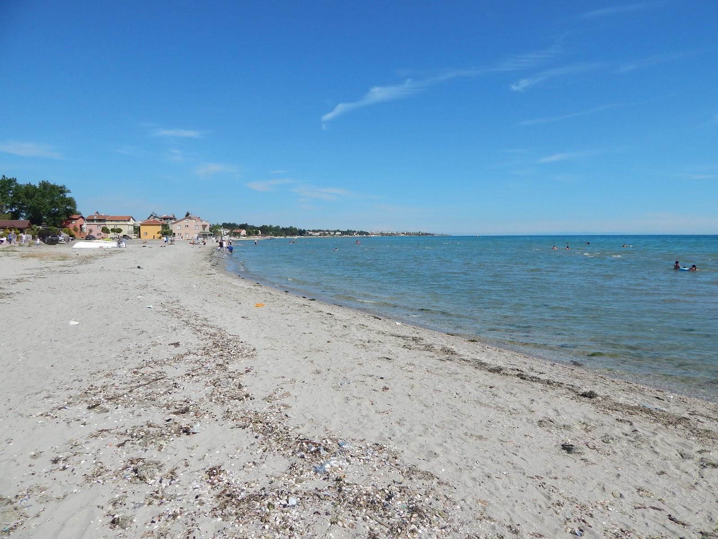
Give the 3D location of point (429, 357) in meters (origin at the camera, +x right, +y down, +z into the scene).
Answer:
(1.68, 2.10, 9.12)

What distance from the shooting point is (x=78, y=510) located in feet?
11.5

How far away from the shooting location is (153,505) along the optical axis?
3609 mm

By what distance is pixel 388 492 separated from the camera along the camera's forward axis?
13.0 ft

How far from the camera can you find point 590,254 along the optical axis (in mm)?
58031

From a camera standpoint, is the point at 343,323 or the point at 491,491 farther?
the point at 343,323

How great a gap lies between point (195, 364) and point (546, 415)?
6.38 meters

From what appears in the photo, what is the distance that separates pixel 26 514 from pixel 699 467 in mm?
7433

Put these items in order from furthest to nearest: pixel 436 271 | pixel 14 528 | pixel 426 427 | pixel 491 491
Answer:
1. pixel 436 271
2. pixel 426 427
3. pixel 491 491
4. pixel 14 528

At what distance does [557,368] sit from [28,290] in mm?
18190

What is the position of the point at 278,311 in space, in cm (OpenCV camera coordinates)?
(-289, 153, 1375)

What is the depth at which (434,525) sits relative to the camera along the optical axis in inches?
140

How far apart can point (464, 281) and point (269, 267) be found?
2105 cm

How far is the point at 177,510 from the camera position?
357 centimetres

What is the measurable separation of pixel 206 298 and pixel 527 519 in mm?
14578

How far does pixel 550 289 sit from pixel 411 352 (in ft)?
52.7

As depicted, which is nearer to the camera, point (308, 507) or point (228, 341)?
point (308, 507)

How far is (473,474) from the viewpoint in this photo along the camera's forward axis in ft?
14.5

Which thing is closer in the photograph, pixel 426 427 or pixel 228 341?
pixel 426 427

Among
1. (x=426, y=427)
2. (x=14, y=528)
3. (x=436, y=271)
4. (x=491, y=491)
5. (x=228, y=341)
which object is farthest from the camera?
(x=436, y=271)

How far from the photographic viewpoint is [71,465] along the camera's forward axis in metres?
4.14

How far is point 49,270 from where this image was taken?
877 inches

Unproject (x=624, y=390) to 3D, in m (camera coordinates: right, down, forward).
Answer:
(5.30, 2.42, 7.62)
